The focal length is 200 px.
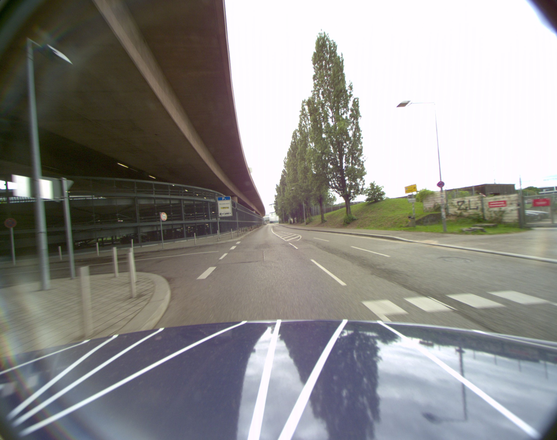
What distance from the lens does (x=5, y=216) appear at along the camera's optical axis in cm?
1423

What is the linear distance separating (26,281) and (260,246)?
33.7 feet

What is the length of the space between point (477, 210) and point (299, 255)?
1487cm

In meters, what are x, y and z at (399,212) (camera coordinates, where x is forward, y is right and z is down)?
(20.05, 12.31, -0.96)

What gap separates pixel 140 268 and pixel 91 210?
49.9ft

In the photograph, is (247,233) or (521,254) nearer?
(521,254)

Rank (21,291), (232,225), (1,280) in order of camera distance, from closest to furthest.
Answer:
(21,291)
(1,280)
(232,225)

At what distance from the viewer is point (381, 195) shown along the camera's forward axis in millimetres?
28819

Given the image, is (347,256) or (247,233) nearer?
(347,256)

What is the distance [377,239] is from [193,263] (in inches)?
420

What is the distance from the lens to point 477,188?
2441cm

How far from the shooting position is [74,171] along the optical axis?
23.5 m

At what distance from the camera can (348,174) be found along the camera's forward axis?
79.7 ft

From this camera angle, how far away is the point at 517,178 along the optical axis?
2855 cm

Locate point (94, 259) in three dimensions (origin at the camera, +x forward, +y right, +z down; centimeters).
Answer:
(1270, -1201, 244)

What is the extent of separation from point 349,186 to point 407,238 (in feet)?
51.8

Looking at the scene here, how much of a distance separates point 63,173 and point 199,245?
68.3 ft

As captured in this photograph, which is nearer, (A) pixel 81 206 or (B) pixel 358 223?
(A) pixel 81 206

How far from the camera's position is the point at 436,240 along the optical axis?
9.84m

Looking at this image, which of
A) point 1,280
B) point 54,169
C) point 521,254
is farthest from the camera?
point 54,169

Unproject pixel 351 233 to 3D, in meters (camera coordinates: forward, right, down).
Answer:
(17.02, 6.22, 0.99)

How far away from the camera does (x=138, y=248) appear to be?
17.1m

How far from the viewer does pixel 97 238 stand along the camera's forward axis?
15.7 metres
